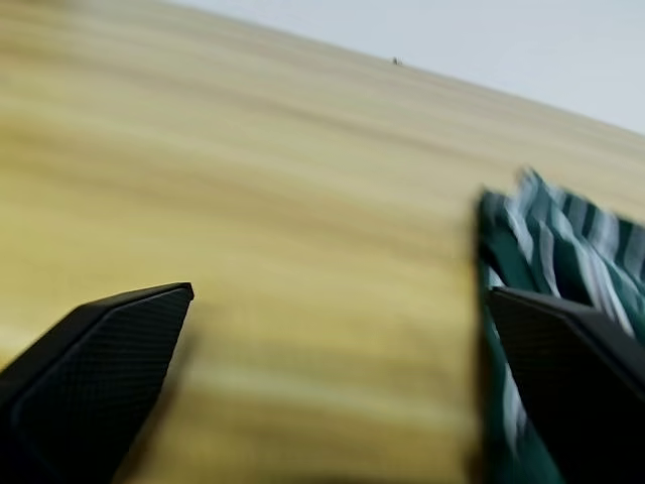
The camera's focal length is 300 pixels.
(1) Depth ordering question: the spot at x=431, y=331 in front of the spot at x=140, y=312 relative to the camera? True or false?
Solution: false
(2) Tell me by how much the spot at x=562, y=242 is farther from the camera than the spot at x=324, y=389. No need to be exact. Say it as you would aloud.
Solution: forty-nine millimetres
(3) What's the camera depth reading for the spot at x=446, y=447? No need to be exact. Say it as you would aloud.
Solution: one hundred nine millimetres
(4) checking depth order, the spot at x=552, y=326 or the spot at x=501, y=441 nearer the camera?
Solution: the spot at x=552, y=326
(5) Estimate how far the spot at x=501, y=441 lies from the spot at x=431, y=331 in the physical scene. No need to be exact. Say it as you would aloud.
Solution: forty-eight millimetres
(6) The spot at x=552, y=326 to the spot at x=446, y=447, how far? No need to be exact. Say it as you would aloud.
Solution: sixty-seven millimetres
